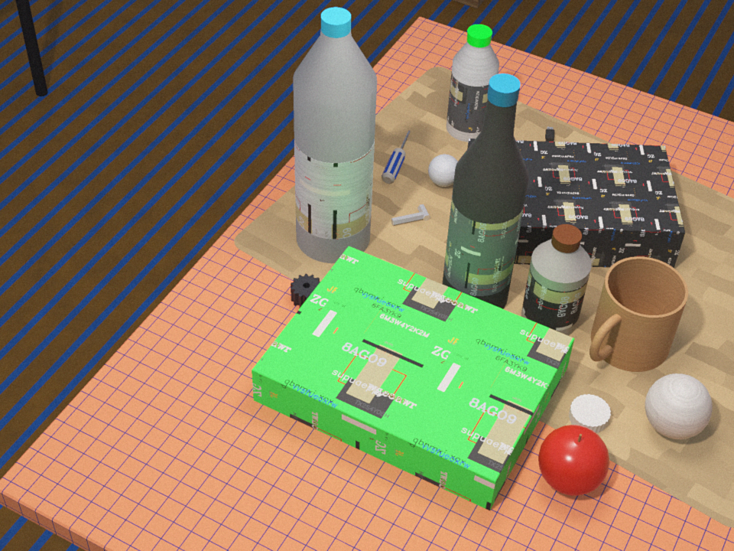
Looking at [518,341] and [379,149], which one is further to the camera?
[379,149]

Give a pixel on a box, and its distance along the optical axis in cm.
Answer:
(414,374), 120.3 cm

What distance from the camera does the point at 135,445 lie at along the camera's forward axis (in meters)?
1.197

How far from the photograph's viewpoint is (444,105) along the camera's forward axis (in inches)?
62.34

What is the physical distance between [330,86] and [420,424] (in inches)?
13.83

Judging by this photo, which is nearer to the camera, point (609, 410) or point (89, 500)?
point (89, 500)

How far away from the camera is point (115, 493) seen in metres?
1.158

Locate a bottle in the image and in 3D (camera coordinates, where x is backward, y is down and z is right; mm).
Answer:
[334, 142], at (-1245, -139, -34)

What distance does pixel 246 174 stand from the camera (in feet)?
8.577

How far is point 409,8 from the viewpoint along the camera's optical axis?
3071mm

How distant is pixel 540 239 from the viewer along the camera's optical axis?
4.444 ft

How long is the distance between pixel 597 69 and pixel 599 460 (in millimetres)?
1938

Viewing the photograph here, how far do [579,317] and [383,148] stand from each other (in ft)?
1.168

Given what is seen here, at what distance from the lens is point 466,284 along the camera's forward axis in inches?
50.71

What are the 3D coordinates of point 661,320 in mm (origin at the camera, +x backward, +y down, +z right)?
(-1221, 46, 304)

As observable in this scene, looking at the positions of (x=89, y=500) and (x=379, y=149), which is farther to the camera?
(x=379, y=149)

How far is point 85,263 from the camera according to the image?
2.416 metres

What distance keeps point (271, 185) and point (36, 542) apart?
34.29 inches

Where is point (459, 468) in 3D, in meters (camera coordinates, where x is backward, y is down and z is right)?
(-1.134, 0.185, 0.089)
